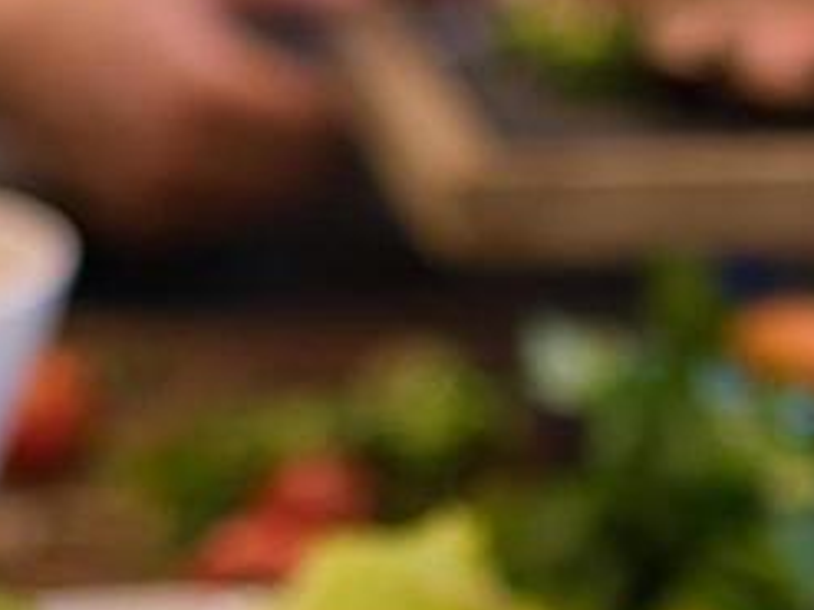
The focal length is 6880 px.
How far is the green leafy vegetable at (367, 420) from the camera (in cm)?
201.4
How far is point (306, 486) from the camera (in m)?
1.96
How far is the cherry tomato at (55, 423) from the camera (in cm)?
208.3
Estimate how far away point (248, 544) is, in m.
1.90
